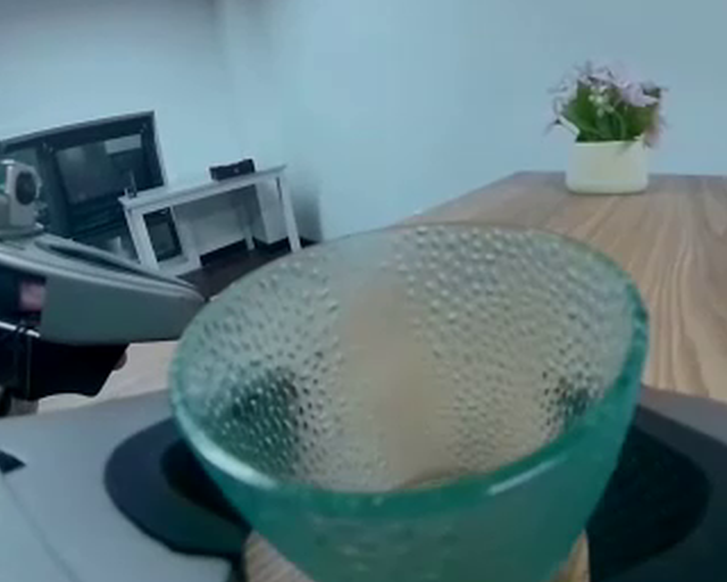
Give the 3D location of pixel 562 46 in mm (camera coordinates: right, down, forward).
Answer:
(638, -777, 815)

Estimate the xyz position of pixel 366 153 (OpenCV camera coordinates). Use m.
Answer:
(0.005, -0.741, 1.780)

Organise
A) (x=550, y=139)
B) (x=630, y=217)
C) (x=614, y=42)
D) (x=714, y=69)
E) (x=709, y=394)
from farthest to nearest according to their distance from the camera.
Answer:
(x=550, y=139), (x=614, y=42), (x=714, y=69), (x=630, y=217), (x=709, y=394)

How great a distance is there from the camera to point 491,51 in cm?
101.0

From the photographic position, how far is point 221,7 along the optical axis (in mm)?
2091

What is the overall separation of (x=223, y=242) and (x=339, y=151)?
1586 mm

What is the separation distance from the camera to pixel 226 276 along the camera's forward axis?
2.688 meters

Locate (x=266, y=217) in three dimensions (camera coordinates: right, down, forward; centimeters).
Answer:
(-80.0, -58.0, 278.1)

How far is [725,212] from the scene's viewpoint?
0.253 m

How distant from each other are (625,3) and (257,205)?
8.899ft

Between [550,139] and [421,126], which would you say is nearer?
[550,139]

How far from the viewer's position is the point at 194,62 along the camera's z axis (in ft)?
7.628

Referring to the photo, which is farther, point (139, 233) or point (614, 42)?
point (139, 233)

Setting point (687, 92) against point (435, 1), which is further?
point (435, 1)

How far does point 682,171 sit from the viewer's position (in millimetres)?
728

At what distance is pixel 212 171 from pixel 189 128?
98.2 cm

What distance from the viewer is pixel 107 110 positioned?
6.964ft

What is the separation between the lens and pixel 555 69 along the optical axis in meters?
0.873

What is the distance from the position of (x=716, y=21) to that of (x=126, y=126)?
348.0 centimetres

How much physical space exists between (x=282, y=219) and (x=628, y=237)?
279.3 cm

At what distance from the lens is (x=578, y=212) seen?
1.160 ft

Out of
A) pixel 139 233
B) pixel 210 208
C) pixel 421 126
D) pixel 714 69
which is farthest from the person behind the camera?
pixel 210 208

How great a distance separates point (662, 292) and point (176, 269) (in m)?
3.277
